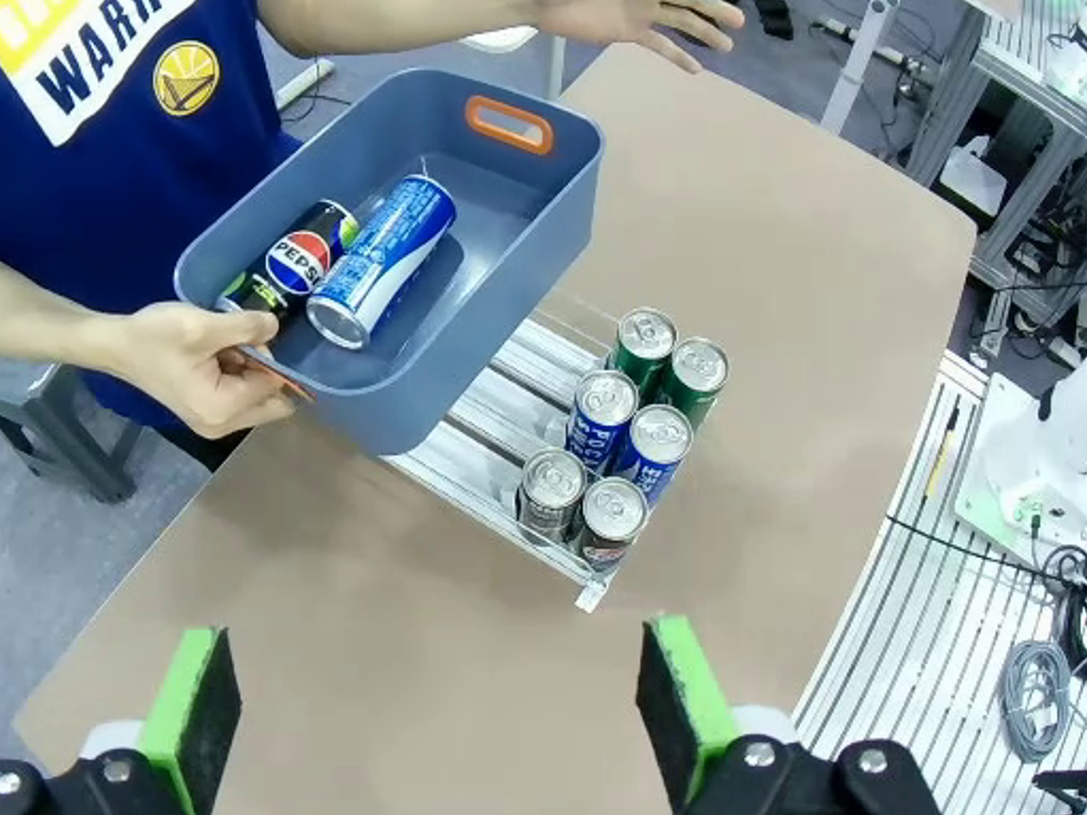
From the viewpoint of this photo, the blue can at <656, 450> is 23.3 inches away.
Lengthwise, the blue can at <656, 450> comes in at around 2.7 inches.
